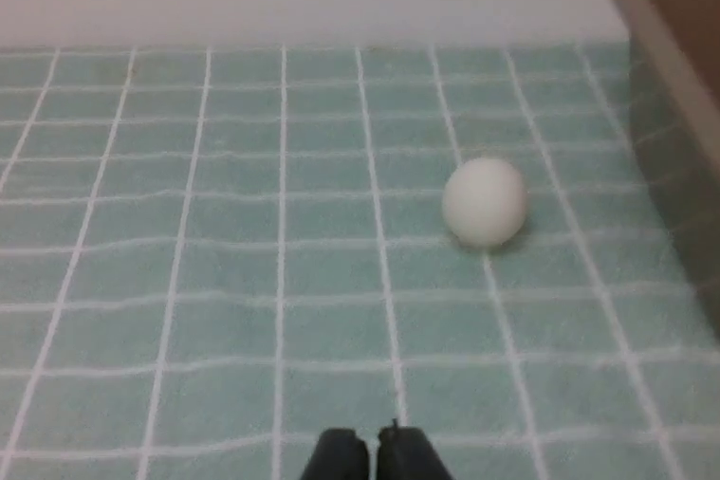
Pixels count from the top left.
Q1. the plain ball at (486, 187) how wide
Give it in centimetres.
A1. Approximately 3.8cm.

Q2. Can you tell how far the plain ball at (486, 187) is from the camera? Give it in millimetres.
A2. Approximately 384mm.

